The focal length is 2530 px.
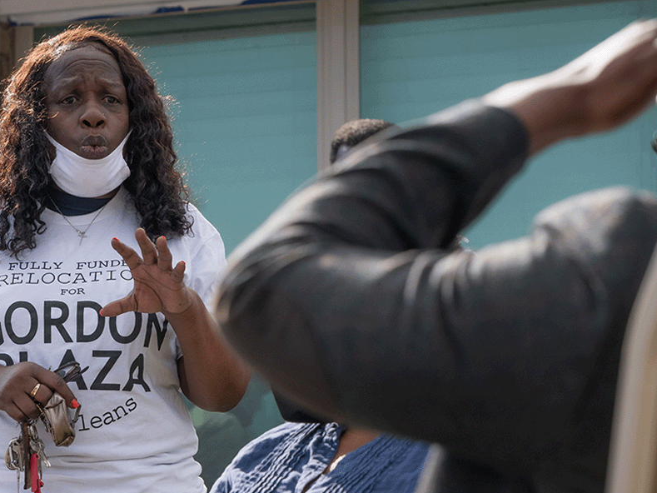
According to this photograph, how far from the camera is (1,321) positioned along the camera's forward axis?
195 inches

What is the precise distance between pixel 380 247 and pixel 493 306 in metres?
0.22

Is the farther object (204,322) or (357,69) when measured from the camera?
(357,69)

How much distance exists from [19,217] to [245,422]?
3.96m

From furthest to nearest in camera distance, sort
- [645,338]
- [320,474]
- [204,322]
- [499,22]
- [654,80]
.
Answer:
1. [499,22]
2. [204,322]
3. [320,474]
4. [654,80]
5. [645,338]

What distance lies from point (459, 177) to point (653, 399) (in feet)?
1.04

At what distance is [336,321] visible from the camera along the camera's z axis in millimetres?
1777

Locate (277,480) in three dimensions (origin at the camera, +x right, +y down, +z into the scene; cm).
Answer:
(-8, 36, 393)

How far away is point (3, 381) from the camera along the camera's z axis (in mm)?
4724

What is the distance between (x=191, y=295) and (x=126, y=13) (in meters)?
4.81

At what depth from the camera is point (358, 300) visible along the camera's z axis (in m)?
1.77

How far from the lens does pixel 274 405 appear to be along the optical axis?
8.95 metres

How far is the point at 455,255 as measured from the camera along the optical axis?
72.3 inches

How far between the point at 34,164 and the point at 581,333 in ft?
12.2

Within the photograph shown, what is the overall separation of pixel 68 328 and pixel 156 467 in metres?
0.32

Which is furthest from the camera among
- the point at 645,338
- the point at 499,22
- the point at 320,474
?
the point at 499,22

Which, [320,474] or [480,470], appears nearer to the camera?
[480,470]

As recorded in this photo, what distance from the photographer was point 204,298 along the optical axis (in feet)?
16.6

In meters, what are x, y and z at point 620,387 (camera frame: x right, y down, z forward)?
(0.20, 0.10, 1.75)

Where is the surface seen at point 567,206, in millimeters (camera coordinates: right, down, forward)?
(170, -28, 1792)

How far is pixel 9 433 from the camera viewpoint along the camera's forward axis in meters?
4.88

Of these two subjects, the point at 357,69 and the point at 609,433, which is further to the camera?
the point at 357,69

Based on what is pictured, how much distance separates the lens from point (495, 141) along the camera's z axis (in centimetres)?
197
